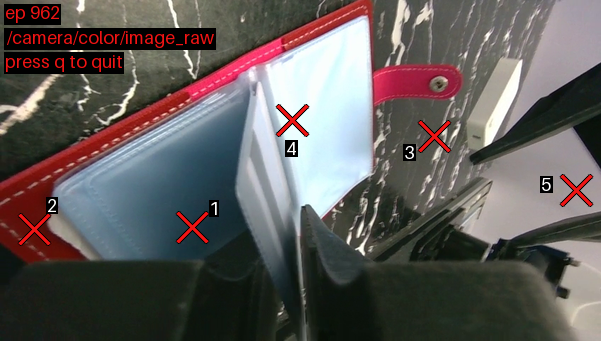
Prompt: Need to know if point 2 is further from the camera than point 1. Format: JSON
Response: {"result": false}

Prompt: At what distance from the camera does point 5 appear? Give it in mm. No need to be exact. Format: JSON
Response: {"result_mm": 557}

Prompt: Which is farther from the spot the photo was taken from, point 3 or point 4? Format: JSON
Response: {"result": "point 3"}

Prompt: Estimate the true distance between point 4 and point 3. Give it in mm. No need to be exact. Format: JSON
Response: {"result_mm": 216}

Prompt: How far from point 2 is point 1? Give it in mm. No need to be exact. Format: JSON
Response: {"result_mm": 45}

